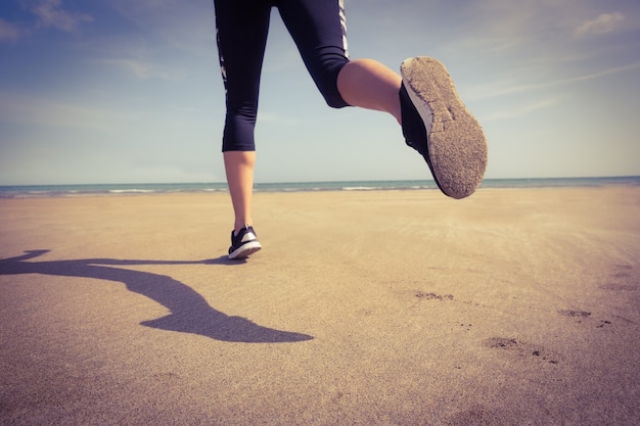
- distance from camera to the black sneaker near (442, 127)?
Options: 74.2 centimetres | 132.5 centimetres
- 74.2 centimetres
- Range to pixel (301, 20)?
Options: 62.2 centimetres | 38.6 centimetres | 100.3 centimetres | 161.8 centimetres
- 100.3 centimetres
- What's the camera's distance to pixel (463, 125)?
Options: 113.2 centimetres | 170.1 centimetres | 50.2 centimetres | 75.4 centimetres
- 75.4 centimetres
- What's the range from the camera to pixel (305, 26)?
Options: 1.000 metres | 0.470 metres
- 1.000 metres
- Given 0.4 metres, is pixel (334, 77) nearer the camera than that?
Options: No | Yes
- No
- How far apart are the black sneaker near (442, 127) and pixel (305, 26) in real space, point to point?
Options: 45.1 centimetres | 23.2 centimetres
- 45.1 centimetres
